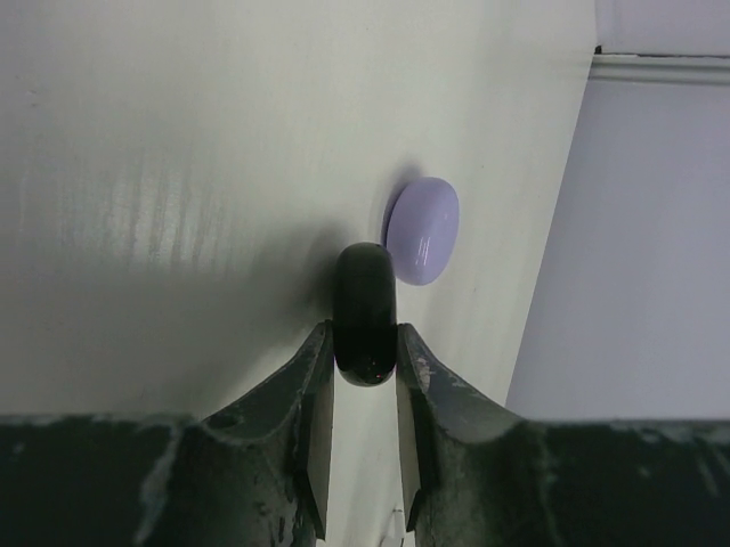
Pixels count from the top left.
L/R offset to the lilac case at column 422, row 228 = right 0.9 in
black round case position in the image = column 365, row 313
